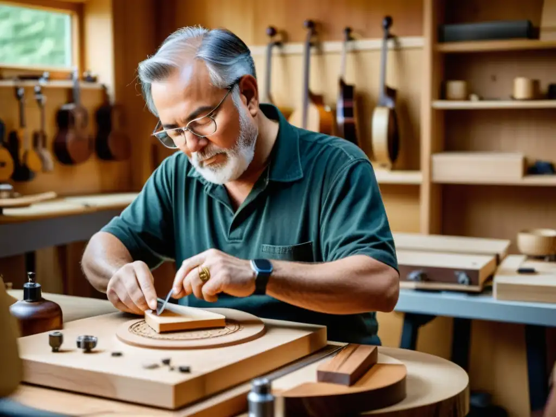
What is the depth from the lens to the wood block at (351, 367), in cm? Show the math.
Edge pixels: (324, 382), (374, 345)
Real size parallel to the image plane ≈ 10.4 cm
Apparent size = sqrt((374 - 324)^2 + (382 - 345)^2) = 62 px
Focal length ≈ 750 px
Depth = focal length * real size / apparent size = 750 * 10.4 / 62 = 125.8 cm
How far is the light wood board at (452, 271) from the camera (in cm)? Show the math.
Edge pixels: (397, 262), (496, 268)
Real size parallel to the image plane ≈ 39.7 cm
Apparent size = sqrt((496 - 397)^2 + (268 - 262)^2) = 99 px
Depth = focal length * real size / apparent size = 750 * 39.7 / 99 = 300.8 cm
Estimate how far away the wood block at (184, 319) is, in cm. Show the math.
Edge pixels: (146, 322), (224, 315)
Real size parallel to the image plane ≈ 15.7 cm
Apparent size = sqrt((224 - 146)^2 + (322 - 315)^2) = 78 px
Depth = focal length * real size / apparent size = 750 * 15.7 / 78 = 151.0 cm
